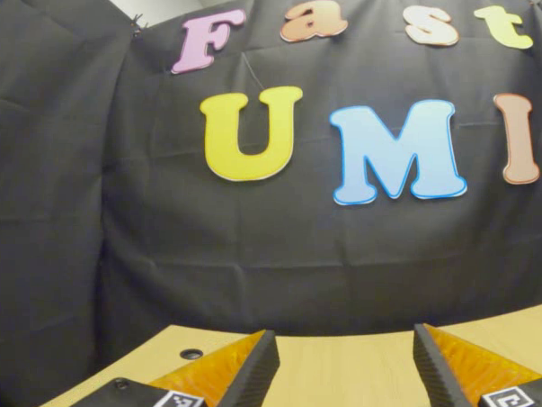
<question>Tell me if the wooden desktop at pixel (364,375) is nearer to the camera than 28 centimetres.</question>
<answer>No</answer>
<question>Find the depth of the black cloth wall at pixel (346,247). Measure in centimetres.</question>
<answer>Around 82.3 centimetres</answer>
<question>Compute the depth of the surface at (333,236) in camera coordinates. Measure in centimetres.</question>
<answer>Around 83.4 centimetres</answer>
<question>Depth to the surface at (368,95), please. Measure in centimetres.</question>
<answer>Around 82.4 centimetres</answer>
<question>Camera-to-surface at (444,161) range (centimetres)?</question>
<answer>Around 74.6 centimetres</answer>
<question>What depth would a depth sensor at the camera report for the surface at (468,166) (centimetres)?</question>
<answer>Around 72.7 centimetres</answer>
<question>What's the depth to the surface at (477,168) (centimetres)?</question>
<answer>Around 71.7 centimetres</answer>
